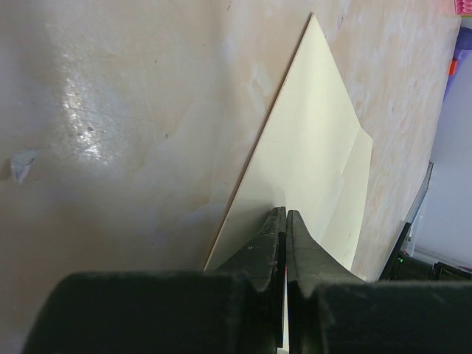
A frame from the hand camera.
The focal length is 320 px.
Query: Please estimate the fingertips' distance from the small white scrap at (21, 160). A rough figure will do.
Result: Roughly 10 cm.
